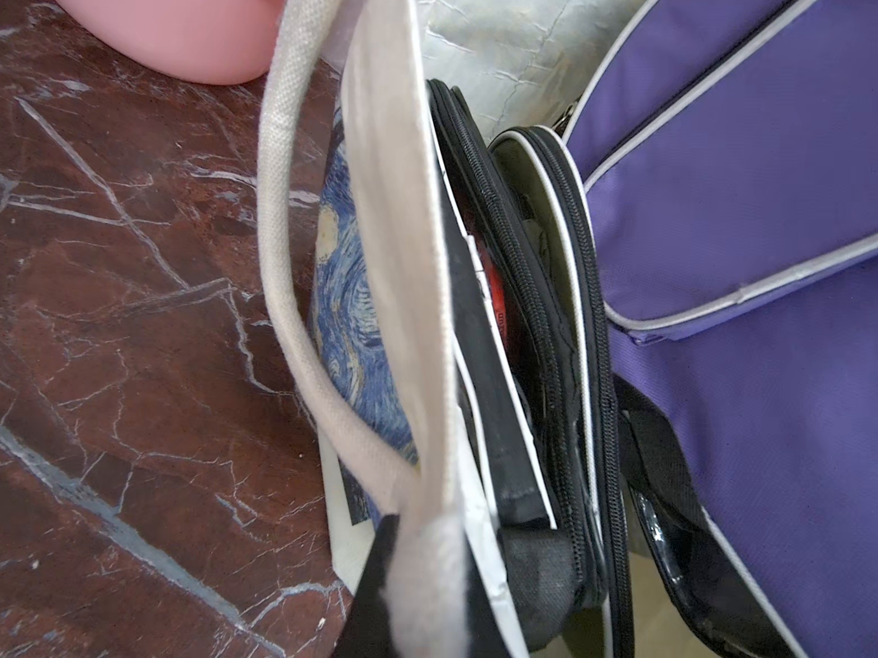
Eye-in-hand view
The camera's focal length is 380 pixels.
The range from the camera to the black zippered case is fourteen centimetres.
